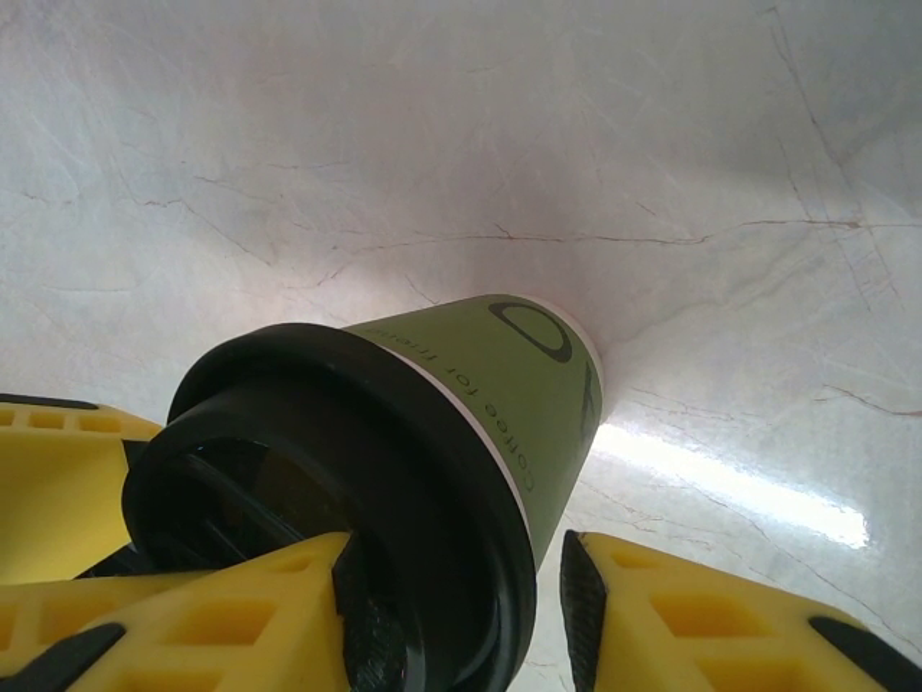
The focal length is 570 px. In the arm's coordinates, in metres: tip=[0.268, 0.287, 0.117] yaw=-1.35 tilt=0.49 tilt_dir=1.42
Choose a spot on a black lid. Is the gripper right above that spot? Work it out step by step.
Black lid: at (309, 407)
Where the gripper would land: (463, 561)
Offset right in the image ~ -0.028 m
Offset up in the image ~ 0.023 m
Image right, in the arm's axes = (cos(yaw), sin(yaw)) = (cos(-1.35), sin(-1.35)) = (0.219, -0.976)
Image up, in the arm's axes = (-sin(yaw), cos(yaw)) = (0.976, 0.219)
Move = offset right * image right + offset up * image up = -0.028 * (0.219, -0.976) + 0.023 * (0.976, 0.219) = (0.016, 0.032) m
New position = tip + move = (0.268, 0.287) + (0.016, 0.032) = (0.284, 0.319) m
Distance to move = sqrt(0.016**2 + 0.032**2) = 0.036 m
Lined up (within 0.02 m)? 0.036 >= 0.02, so no
